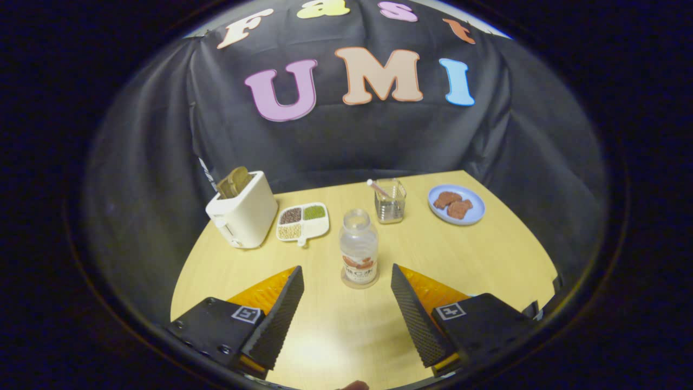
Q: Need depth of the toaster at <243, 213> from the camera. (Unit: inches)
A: 14.7in.
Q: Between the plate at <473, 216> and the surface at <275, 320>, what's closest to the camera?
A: The surface at <275, 320>.
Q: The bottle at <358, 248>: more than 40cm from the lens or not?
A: No.
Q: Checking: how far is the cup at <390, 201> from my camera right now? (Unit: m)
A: 0.447m.
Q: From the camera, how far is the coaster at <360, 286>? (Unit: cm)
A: 32.4cm.
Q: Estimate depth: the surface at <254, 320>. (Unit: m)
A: 0.056m.
